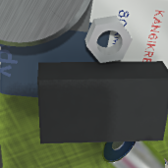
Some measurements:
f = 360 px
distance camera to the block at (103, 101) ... 231 millimeters
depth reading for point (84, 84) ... 224 millimeters
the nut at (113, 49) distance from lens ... 240 millimeters
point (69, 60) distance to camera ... 248 millimeters
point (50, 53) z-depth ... 245 millimeters
